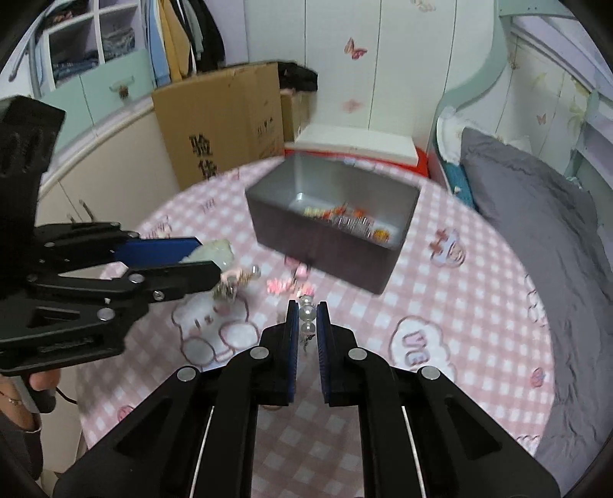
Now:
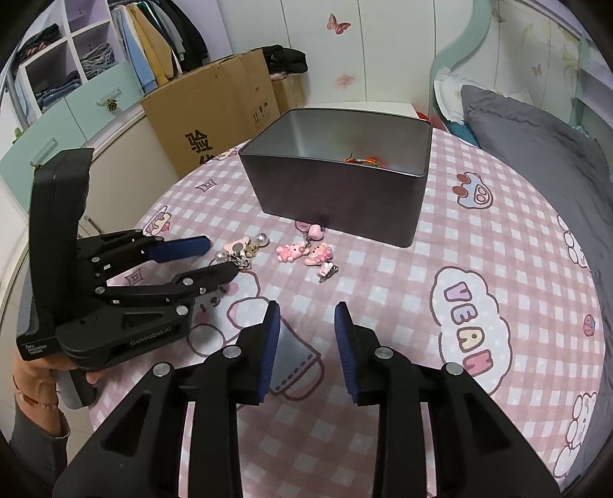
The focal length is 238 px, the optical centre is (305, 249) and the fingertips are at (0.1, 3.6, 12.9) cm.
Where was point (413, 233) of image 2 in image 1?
[385, 284]
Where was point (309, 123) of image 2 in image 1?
[311, 167]
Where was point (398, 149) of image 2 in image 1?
[385, 206]
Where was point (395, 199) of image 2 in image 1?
[374, 255]
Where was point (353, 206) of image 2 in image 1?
[338, 253]
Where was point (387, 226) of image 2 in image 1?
[364, 275]
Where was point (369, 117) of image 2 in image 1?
[365, 176]
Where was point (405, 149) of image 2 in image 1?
[392, 208]
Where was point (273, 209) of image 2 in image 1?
[267, 241]
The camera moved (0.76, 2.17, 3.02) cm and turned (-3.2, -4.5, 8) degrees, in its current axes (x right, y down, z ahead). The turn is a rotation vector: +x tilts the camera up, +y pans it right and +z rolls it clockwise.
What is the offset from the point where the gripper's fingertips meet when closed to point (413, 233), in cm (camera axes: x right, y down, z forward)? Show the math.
In image 1: (385, 284)
Lens distortion: too large to triangulate
Depth by eye ≈ 16.1 cm
Right of the camera ≈ 7.9 cm
Down from the camera ≈ -1.2 cm
From the fingertips = (right, down, depth) − fingertips = (7.9, -1.2, 16.1) − (0.1, 3.6, 12.9) = (7.8, -4.8, 3.2) cm
Between the fingers? no
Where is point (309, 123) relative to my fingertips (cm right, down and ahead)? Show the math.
In image 1: (311, 167)
Lens distortion: too large to triangulate
Depth by eye ≈ 21.8 cm
Right of the camera ≈ 0.4 cm
Down from the camera ≈ -12.9 cm
From the fingertips = (right, down, depth) − fingertips = (0.4, -12.9, 21.8) − (0.1, 3.6, 12.9) = (0.3, -16.5, 8.9) cm
Between the fingers? no
